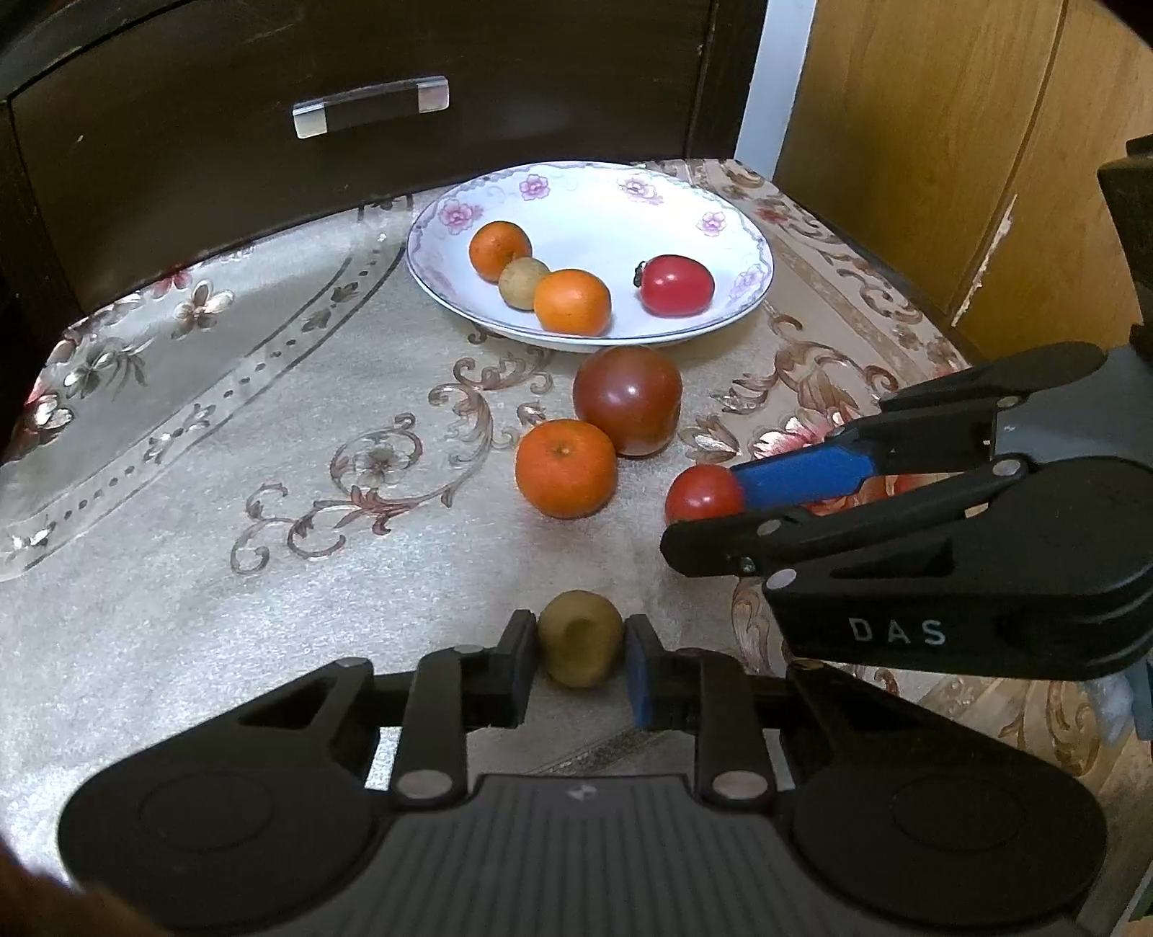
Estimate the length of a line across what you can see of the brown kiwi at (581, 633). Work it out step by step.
Actual size ≈ 3.0 cm
Edge pixels: (581, 590), (581, 690)
Size in the image = 690 - 590 = 100 px
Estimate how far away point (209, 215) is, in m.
0.237
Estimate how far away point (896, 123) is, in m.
0.545
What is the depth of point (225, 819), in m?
0.044
